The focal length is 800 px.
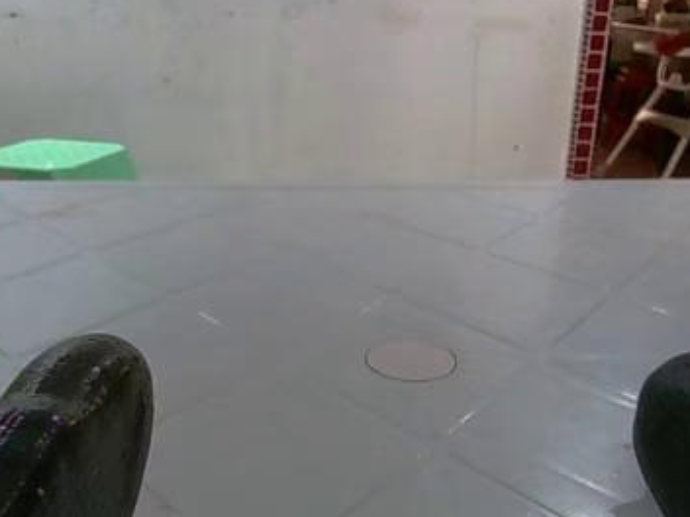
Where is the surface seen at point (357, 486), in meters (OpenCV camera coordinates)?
(0.005, 0.092, 0.314)

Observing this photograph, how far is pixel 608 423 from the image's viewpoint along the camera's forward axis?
36.2 cm

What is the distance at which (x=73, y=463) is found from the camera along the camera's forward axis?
0.072 metres

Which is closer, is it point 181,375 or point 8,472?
point 8,472

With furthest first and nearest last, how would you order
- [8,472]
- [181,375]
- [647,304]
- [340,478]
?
[647,304] → [181,375] → [340,478] → [8,472]

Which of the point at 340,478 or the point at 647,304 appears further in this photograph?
the point at 647,304

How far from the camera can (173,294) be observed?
51.3cm

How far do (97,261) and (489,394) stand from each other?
1.044 ft

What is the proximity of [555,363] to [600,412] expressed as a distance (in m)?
0.054

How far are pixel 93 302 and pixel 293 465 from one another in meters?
0.228

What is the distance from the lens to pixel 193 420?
1.190 feet

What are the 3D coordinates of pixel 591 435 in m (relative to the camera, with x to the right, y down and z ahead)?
(0.110, 0.080, 0.352)

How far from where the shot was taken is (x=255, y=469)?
325mm

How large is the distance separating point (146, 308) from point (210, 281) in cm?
5.9

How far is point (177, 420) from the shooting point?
1.190 feet

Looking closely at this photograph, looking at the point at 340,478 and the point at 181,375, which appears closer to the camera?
the point at 340,478

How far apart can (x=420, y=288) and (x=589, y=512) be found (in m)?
0.245

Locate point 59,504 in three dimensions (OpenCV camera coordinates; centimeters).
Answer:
(-2.5, 2.2, 6.8)

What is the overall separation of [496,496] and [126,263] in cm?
35.2

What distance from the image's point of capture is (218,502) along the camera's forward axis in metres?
0.304

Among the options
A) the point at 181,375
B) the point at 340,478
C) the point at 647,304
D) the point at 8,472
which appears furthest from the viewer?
the point at 647,304

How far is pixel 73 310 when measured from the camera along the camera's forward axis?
0.487m

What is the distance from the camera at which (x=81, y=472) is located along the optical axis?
7.3 cm
